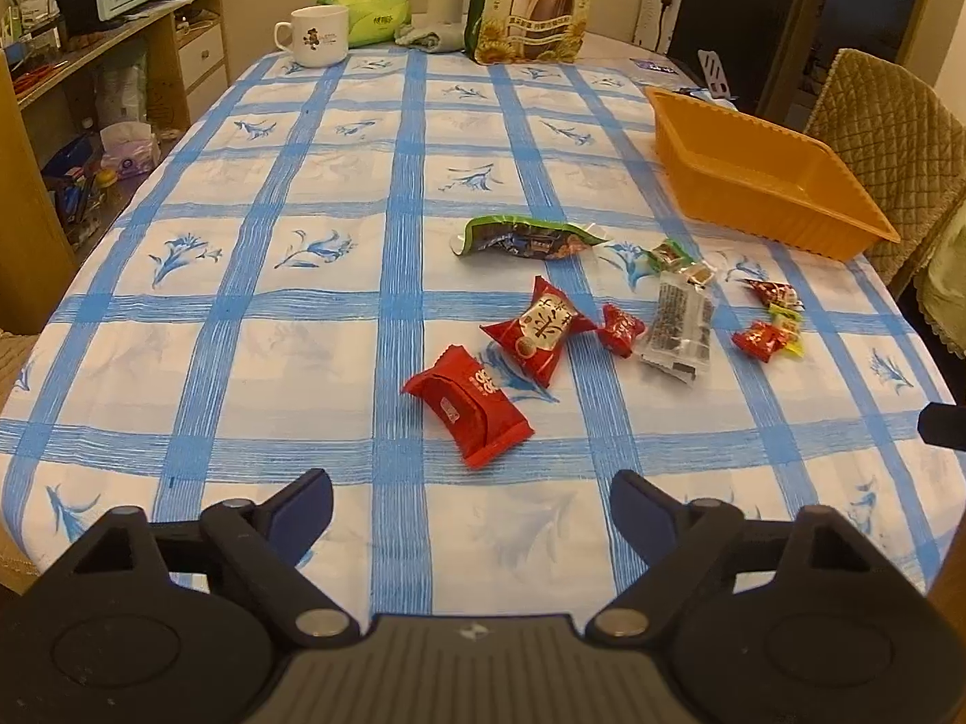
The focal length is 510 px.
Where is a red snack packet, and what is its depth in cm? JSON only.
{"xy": [457, 386], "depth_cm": 26.1}
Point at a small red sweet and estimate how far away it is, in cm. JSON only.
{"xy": [621, 328], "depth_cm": 31.0}
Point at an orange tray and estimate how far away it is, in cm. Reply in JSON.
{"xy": [769, 158], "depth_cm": 53.7}
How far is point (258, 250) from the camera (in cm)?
35.7
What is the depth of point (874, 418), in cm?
31.0
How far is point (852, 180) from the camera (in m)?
0.459
